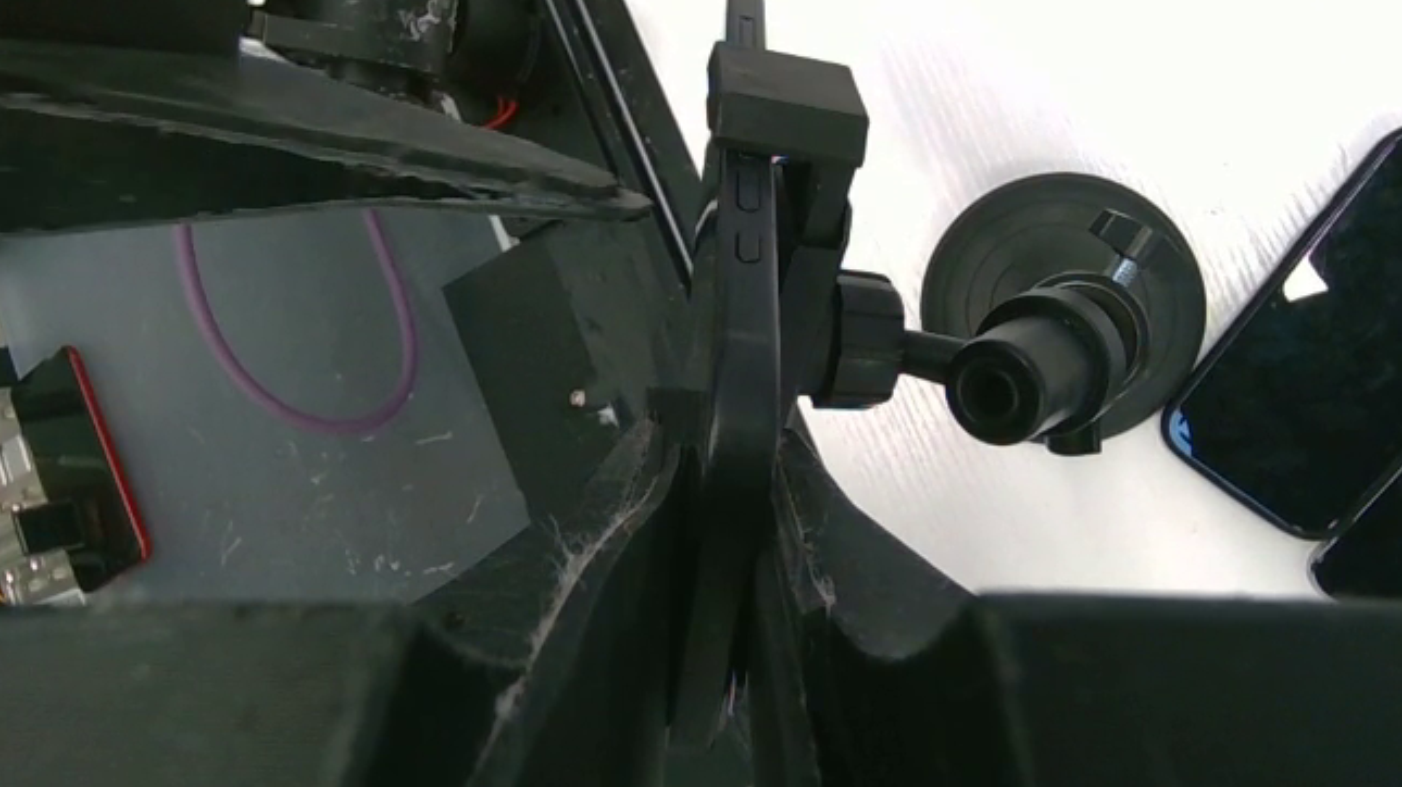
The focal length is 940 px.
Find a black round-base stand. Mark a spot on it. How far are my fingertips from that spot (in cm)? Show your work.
Where the fingertips would meet: at (713, 421), depth ≈ 14.9 cm
Black round-base stand: at (1066, 233), depth ≈ 38.3 cm
Ahead = object depth - fingertip depth = 38.3 - 14.9 = 23.4 cm
Right of the fingertips ≈ 14.0 cm
Down from the fingertips ≈ -4.8 cm
Total distance = √(ahead² + right² + down²) = √(23.4² + 14.0² + (-4.8)²) = 27.7 cm
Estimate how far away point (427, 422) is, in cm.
52.1
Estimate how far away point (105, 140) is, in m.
0.104
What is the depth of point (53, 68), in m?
0.107
